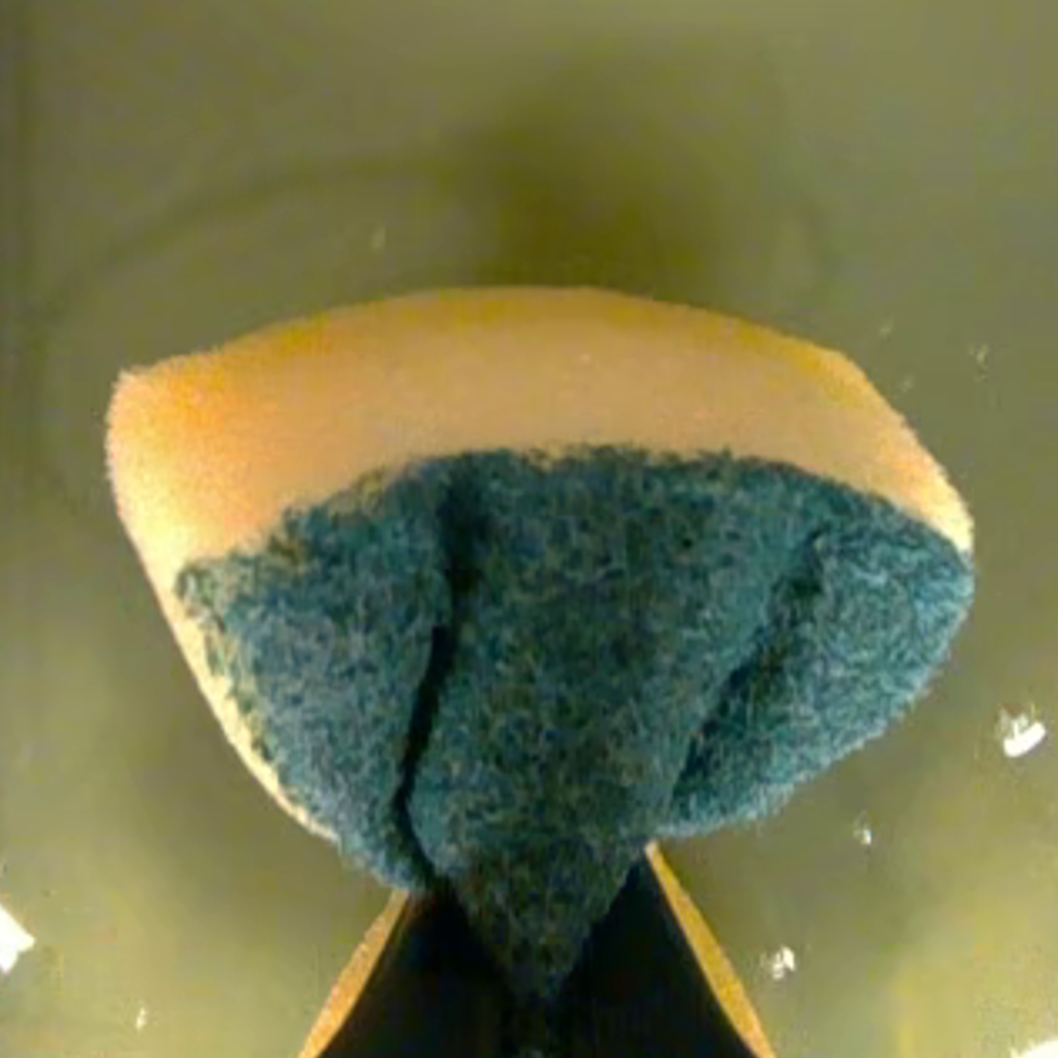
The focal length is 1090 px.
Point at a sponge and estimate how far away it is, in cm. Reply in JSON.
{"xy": [550, 527], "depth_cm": 6.8}
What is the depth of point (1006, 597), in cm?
11.0
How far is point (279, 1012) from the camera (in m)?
0.128
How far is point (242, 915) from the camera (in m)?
0.125
